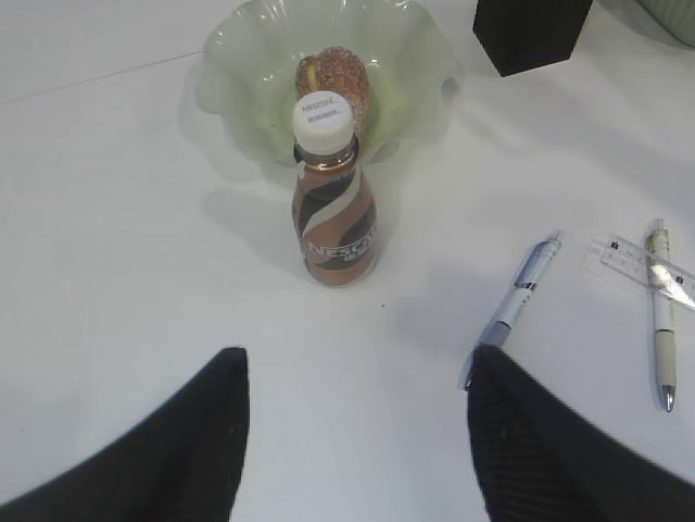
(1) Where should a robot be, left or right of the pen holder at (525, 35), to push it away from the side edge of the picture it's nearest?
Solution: right
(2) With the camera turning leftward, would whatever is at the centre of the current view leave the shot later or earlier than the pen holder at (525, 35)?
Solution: later
